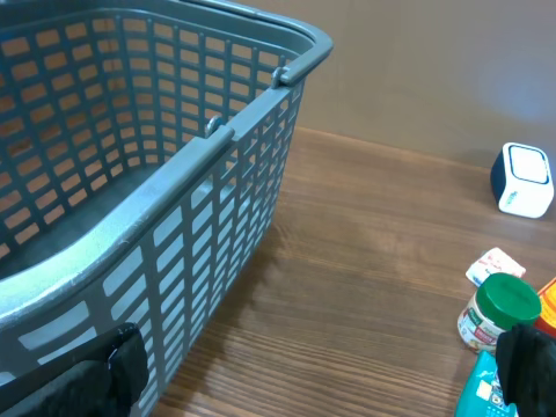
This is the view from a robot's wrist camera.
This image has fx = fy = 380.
Projected onto the approach axis, the distance from the fingertips to the jar lid at (507, 300) comes to 10.2 inches.
Relative to the gripper, the jar lid at (507, 300) is on the right.
